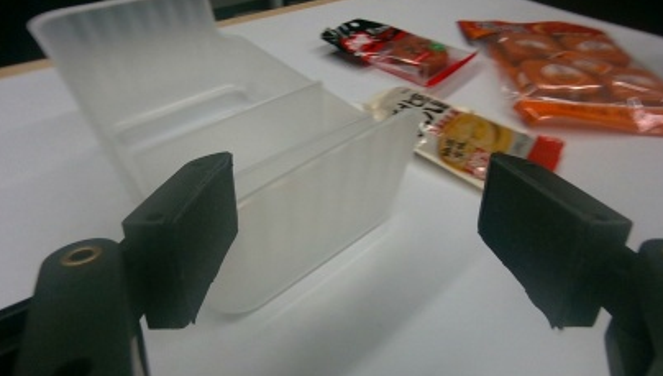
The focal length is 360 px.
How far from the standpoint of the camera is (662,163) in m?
0.281

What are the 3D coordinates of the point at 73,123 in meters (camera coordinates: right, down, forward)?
(-0.223, -0.055, 0.306)

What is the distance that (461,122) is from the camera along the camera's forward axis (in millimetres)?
290

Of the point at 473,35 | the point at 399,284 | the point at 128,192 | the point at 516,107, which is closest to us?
the point at 399,284

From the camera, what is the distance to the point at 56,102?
329mm

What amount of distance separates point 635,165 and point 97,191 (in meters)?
0.408

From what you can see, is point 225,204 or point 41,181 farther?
point 41,181

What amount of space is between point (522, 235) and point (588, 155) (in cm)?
26.1

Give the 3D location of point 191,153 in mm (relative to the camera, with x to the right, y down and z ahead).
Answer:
(-80, -20, 203)

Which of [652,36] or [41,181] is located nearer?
[41,181]

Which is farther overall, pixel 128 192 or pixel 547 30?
pixel 547 30

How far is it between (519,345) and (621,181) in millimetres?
175

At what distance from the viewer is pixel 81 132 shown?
29.7cm

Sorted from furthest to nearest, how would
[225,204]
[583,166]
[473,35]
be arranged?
[473,35] → [583,166] → [225,204]

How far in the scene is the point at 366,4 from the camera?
53.8 centimetres

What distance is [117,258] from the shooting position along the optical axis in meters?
0.067

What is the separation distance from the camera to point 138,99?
297 millimetres

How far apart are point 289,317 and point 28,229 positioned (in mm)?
177

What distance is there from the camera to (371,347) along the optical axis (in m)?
0.174

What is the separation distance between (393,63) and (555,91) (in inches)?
6.05

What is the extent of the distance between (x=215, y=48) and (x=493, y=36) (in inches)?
12.62

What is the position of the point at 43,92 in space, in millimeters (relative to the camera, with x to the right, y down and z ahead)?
(-277, -92, 341)

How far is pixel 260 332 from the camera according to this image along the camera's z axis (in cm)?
17.8
